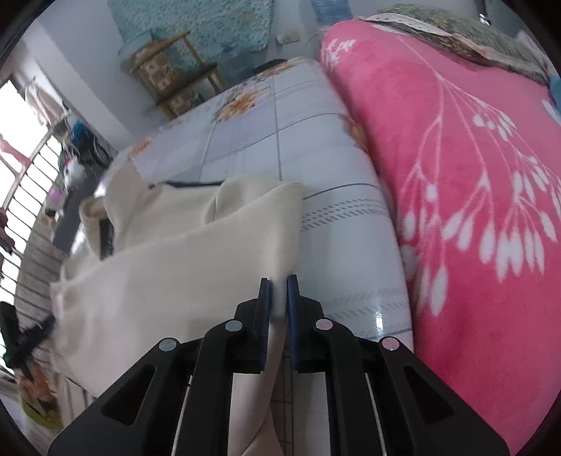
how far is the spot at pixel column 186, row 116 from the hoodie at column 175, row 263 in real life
Close to 35.7 centimeters.

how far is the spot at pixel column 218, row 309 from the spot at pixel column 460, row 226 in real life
Close to 15.2 centimeters.

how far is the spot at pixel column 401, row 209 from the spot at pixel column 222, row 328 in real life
Close to 13.3 centimeters.

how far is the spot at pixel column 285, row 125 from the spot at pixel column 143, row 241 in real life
Close to 19.8 centimeters.

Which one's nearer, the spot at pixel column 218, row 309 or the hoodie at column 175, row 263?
The spot at pixel column 218, row 309, it seems.

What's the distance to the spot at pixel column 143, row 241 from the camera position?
Maybe 20.5 centimeters.

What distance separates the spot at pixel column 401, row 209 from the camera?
Looks like 13.3 centimeters.

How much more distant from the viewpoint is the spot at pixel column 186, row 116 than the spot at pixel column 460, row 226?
Approximately 27.9 centimeters.

